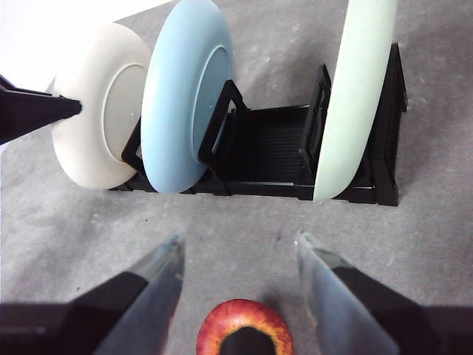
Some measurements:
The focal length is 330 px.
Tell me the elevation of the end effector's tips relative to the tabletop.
around 18.1cm
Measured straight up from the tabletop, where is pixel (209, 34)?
around 15.2cm
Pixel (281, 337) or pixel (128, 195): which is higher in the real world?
pixel (281, 337)
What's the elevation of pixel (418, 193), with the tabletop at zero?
around 0.0cm
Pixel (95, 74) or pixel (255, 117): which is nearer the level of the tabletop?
pixel (255, 117)
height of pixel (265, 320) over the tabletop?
around 5.6cm
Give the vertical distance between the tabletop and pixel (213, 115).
around 7.7cm
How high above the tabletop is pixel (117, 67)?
around 14.2cm
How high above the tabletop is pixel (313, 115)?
around 6.5cm
